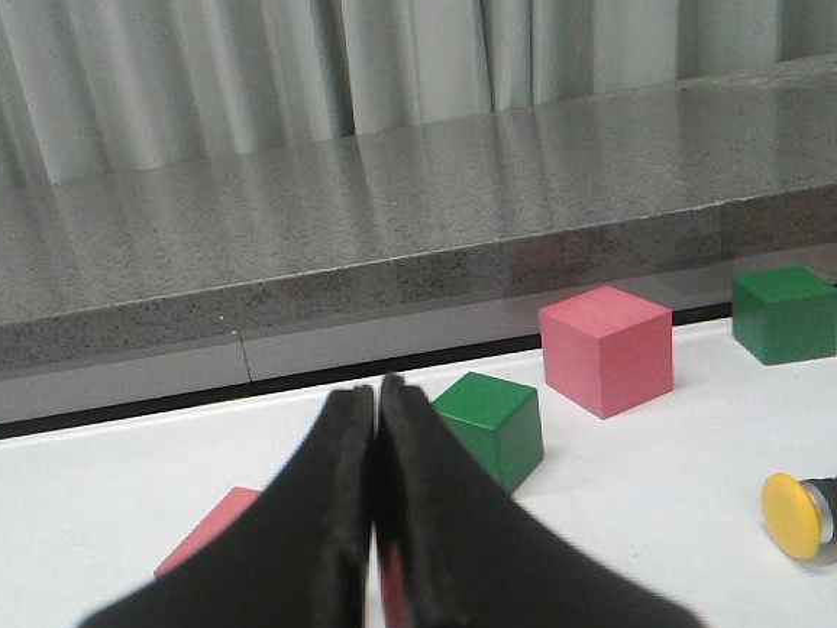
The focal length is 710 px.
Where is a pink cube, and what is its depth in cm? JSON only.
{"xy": [607, 337], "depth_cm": 44.8}
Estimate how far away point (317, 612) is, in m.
0.060
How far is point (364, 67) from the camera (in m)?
1.088
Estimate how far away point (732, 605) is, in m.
0.320
